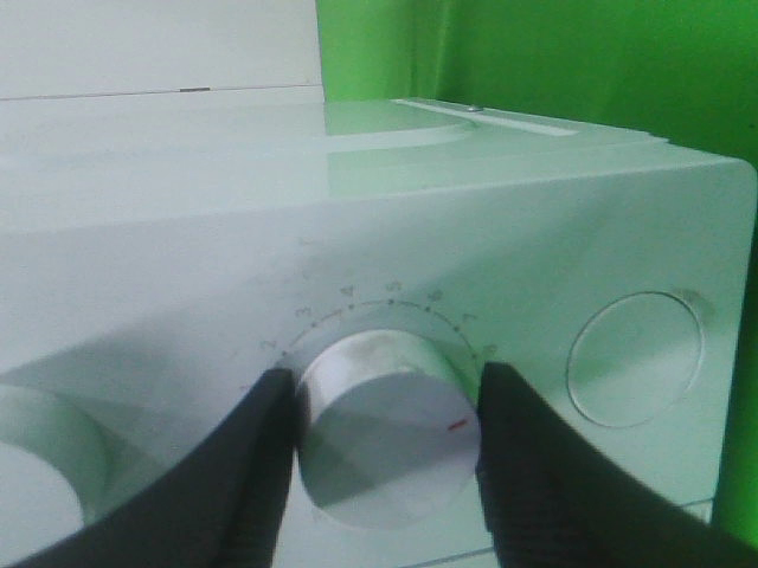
To turn away from the round flush button near (x=635, y=360), should the wrist camera pan right or left?
(A) left (B) right
(A)
If sunlight bounced off a mirror at the round white dial and landed on the round flush button near (x=635, y=360), which way in the frame would the reflected light travel, right or left?
(A) left (B) right
(B)
